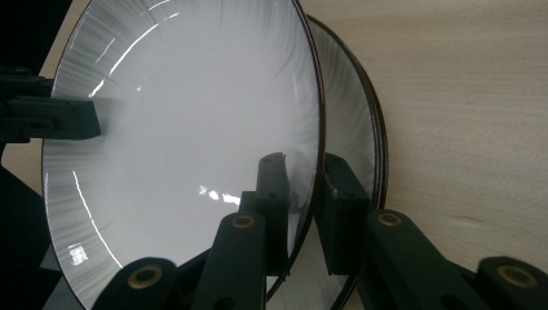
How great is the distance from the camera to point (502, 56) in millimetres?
117

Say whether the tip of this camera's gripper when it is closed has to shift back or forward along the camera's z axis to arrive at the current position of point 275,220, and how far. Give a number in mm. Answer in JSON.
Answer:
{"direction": "back", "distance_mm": 37}

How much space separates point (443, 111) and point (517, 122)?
0.03m

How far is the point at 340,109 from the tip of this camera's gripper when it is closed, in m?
0.04

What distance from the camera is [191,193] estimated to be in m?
0.17

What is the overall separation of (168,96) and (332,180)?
134 millimetres

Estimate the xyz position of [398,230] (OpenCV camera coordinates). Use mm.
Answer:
(29, 17, 64)

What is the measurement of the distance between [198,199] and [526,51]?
0.17m

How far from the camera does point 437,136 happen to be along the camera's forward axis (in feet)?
0.40

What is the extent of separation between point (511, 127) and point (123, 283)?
5.48 inches

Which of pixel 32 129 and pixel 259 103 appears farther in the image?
pixel 32 129

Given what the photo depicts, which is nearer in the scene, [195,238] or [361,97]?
[361,97]

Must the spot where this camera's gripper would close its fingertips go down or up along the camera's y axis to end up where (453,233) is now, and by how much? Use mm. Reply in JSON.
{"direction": "down", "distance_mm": 22}

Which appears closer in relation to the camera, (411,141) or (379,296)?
(379,296)

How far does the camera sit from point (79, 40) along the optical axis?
17.4cm

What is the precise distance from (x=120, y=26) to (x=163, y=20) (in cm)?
2.9

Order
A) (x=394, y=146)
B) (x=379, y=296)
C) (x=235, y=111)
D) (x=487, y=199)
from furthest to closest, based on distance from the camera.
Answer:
(x=235, y=111) > (x=394, y=146) > (x=487, y=199) > (x=379, y=296)

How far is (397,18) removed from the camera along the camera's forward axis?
14.6 centimetres

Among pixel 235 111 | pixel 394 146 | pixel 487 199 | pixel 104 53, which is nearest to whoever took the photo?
pixel 487 199

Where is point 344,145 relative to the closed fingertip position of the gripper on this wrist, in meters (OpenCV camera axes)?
(0.022, -0.013, 0.008)

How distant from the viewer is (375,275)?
6.5 cm

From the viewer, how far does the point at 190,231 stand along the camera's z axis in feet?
0.54

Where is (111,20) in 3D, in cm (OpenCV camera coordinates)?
(-10.0, -8.4, 17.2)

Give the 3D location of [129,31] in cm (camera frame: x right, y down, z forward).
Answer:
(-9.0, -7.8, 17.5)

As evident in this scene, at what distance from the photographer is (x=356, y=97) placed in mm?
117

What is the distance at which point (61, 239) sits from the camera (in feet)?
0.58

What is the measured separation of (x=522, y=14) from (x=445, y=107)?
0.05 meters
